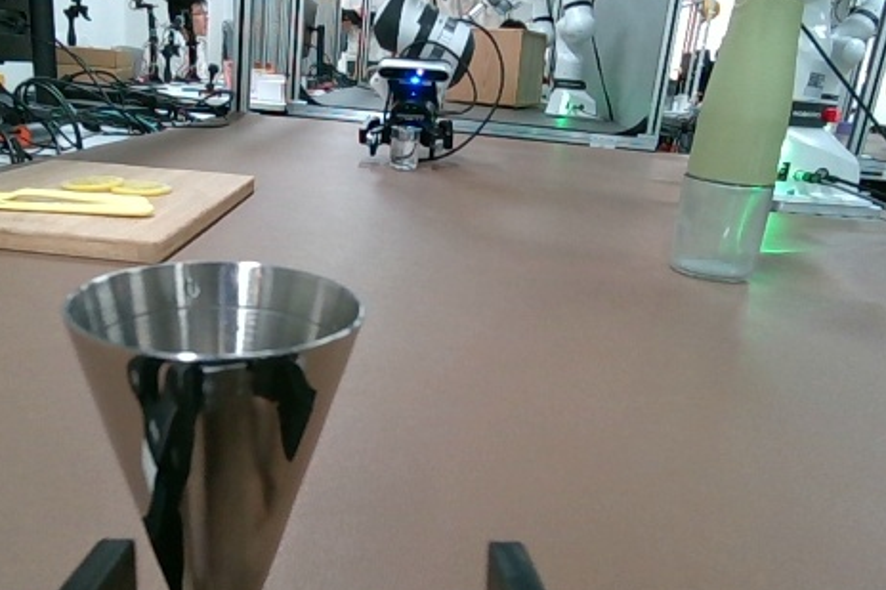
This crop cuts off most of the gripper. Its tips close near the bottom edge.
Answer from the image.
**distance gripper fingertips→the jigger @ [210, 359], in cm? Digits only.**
8.4

